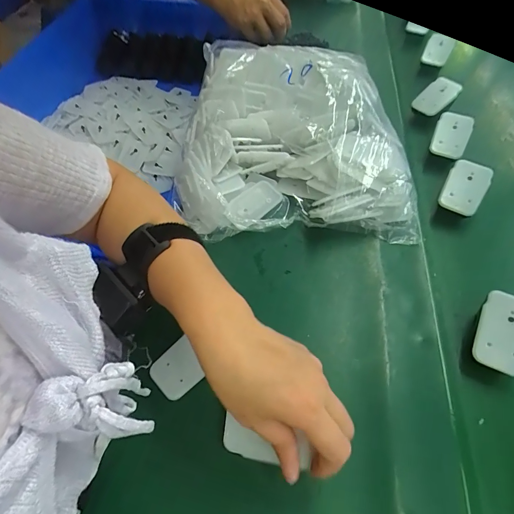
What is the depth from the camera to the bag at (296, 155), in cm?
44.2
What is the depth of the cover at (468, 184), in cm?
39.3
